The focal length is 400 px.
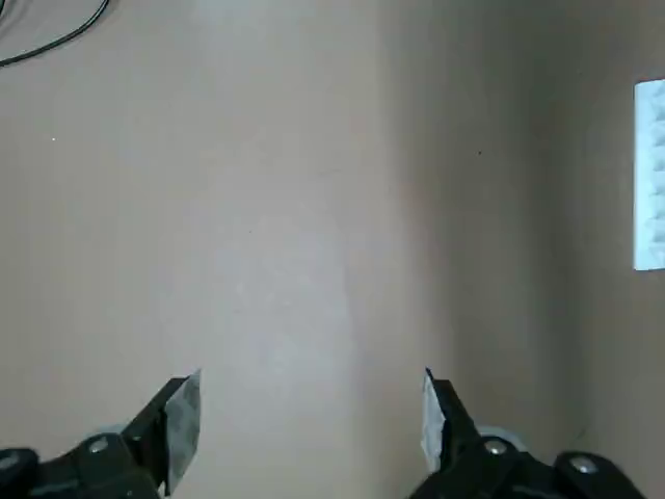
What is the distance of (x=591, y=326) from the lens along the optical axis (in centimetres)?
50.6

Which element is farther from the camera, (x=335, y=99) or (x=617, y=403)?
(x=617, y=403)

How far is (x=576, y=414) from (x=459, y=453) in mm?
534

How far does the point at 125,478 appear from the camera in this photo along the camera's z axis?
8.0 cm

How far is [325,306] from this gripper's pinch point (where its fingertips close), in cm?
37.3

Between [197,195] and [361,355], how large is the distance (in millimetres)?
297

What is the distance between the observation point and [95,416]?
582 mm

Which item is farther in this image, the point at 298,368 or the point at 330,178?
the point at 298,368

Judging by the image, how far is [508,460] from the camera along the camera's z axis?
0.296 feet

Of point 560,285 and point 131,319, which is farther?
point 131,319

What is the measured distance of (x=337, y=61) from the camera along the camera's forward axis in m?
0.48

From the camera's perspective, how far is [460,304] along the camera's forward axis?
0.52 meters

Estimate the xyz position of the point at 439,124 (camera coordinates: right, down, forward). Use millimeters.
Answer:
(125, -157, 482)

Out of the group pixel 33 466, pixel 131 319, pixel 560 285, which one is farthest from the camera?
pixel 131 319

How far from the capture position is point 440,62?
47.1 centimetres

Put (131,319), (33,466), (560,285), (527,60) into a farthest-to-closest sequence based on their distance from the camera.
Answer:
(131,319), (560,285), (527,60), (33,466)

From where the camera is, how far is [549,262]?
498mm

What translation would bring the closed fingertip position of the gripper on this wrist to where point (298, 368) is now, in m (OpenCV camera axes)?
(-0.040, 0.103, 0.390)

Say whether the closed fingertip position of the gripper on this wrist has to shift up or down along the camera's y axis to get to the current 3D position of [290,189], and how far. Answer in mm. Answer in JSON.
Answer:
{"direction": "up", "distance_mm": 133}

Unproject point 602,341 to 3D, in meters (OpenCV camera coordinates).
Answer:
(0.341, 0.110, 0.508)

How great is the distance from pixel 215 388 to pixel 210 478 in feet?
0.47

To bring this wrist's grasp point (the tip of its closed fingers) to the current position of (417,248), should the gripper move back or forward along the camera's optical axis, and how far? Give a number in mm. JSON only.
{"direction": "forward", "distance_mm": 352}

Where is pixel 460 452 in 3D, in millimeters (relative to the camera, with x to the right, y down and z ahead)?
(32, 50, 102)

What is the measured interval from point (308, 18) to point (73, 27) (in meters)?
0.29

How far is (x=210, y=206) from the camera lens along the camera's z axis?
1.702 ft

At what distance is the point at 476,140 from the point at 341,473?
48.2 cm

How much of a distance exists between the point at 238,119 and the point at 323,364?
335 mm
